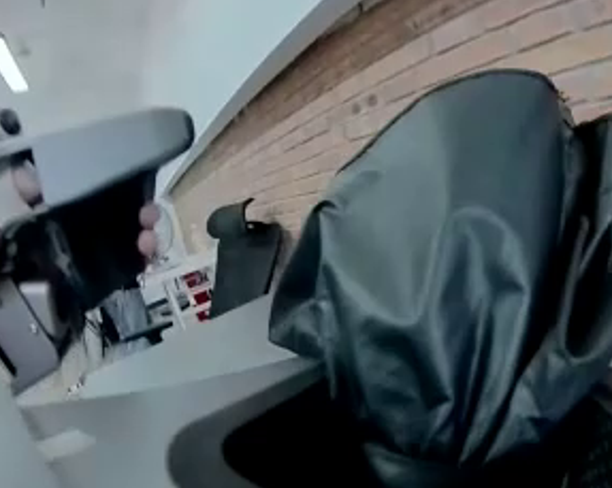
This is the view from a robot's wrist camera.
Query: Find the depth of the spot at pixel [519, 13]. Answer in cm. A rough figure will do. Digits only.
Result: 37
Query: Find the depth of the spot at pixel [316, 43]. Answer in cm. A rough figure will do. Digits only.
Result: 87
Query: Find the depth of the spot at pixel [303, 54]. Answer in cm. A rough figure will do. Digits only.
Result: 94
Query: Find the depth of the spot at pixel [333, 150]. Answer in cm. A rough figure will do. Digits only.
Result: 95
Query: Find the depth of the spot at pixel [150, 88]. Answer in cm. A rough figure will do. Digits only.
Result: 323
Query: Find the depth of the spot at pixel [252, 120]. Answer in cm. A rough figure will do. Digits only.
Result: 142
